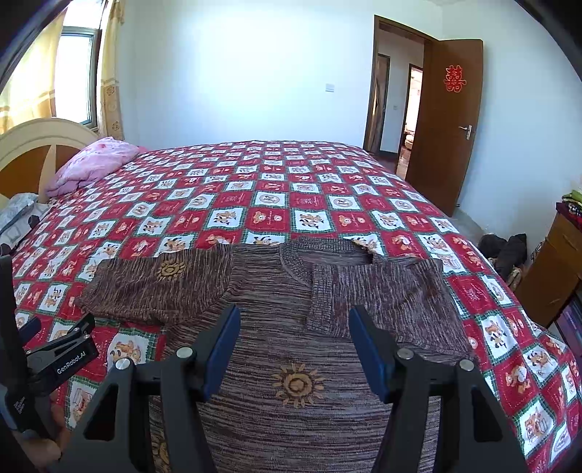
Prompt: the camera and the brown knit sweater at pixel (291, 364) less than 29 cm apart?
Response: yes

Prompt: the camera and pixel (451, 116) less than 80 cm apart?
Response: no

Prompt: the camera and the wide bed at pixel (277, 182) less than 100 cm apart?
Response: yes

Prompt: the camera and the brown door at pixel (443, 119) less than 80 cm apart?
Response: no

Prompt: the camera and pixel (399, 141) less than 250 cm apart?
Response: no

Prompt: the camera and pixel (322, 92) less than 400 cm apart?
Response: yes

